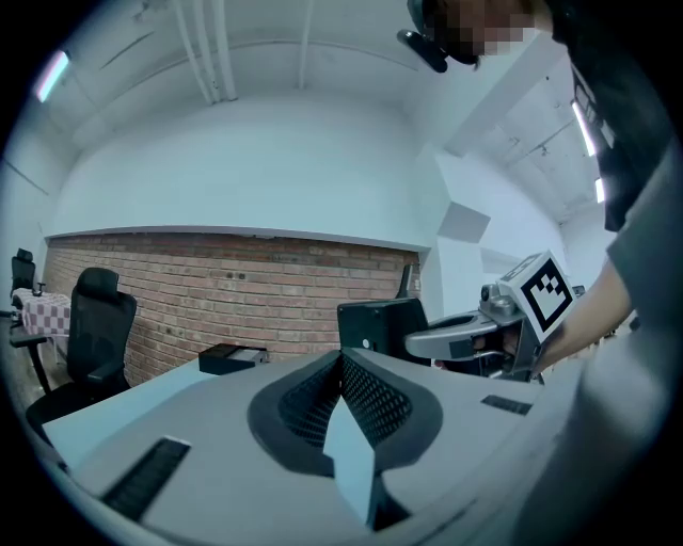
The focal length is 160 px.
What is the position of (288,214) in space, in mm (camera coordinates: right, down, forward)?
(-262, -276, 742)

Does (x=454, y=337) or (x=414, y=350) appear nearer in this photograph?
(x=454, y=337)

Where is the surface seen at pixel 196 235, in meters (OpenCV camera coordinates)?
(-0.854, -0.212, 0.744)

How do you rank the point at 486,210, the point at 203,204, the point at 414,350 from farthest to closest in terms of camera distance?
1. the point at 486,210
2. the point at 203,204
3. the point at 414,350

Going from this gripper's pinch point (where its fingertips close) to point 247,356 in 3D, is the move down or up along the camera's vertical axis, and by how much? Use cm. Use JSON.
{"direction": "down", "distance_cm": 30.4}

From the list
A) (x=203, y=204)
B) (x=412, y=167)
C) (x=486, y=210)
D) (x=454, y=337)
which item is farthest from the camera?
(x=412, y=167)

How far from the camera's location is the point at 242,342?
699mm

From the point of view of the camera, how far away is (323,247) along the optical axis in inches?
34.90

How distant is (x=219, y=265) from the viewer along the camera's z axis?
0.749 metres

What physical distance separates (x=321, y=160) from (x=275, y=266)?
2.232 feet

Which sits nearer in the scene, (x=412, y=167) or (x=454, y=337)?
(x=454, y=337)

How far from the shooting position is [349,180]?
0.859 meters

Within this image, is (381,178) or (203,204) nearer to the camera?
(203,204)

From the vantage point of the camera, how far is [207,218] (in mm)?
651

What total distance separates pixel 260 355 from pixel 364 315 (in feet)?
2.099

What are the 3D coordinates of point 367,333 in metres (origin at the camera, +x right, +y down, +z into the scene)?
(0.035, 0.087, 0.214)

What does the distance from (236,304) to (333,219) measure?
66.4cm

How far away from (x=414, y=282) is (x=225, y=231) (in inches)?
44.36

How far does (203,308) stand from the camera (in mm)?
686

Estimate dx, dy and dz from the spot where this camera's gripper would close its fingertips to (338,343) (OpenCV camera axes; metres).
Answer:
(-0.026, 0.328, 0.687)

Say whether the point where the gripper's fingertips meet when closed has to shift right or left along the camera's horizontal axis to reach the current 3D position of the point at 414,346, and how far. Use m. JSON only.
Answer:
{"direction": "right", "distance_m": 0.074}

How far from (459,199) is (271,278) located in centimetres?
111.3

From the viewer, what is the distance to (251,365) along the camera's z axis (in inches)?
20.30

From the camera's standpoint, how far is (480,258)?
0.892 metres

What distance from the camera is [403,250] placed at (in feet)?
3.252

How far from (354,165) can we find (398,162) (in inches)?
14.17

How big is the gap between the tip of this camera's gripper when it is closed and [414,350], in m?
0.099
